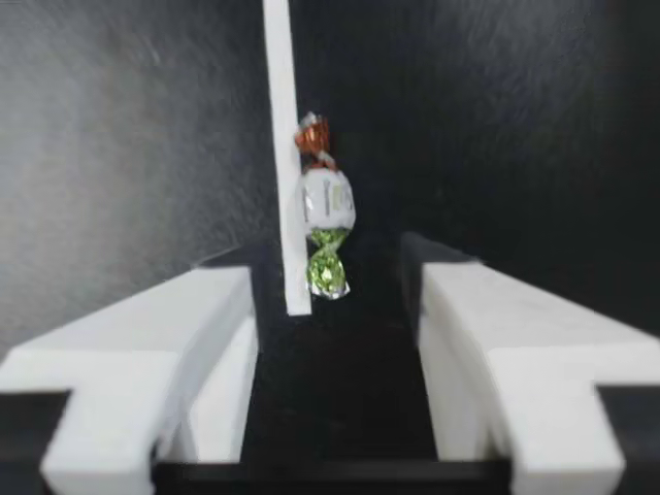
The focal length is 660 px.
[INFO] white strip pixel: (276,124)
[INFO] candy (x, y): (327,202)
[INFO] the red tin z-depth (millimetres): not found
